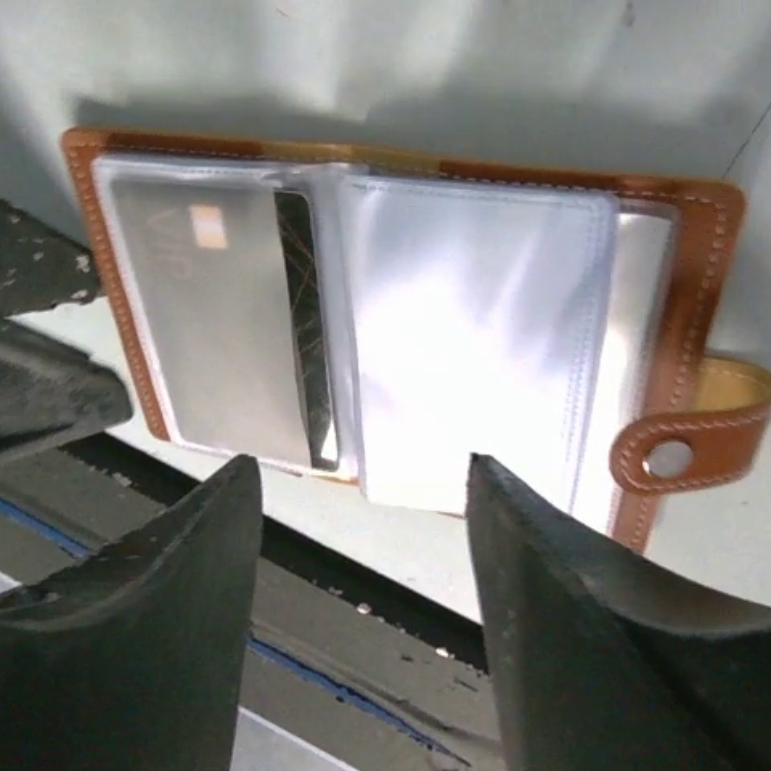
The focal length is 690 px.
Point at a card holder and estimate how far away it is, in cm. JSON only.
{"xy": [607, 384], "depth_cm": 16.2}
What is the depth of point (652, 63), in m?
0.123
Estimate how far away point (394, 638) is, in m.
0.255
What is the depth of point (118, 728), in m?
0.063
